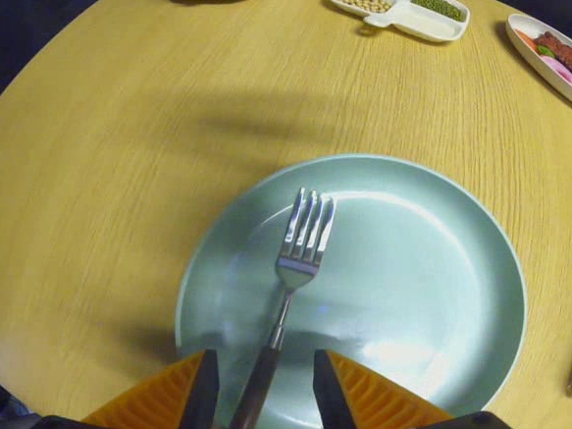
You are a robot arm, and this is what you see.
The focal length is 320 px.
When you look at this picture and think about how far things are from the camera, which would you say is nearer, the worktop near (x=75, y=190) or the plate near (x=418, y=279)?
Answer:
I'd say the plate.
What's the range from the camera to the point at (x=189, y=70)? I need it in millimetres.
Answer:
About 264 millimetres.
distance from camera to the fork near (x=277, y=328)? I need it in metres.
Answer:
Approximately 0.167 metres.
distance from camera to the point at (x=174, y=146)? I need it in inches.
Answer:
About 9.2 inches from the camera.
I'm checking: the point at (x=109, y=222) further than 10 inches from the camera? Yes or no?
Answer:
no
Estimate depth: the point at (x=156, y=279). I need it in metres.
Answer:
About 0.197 metres.
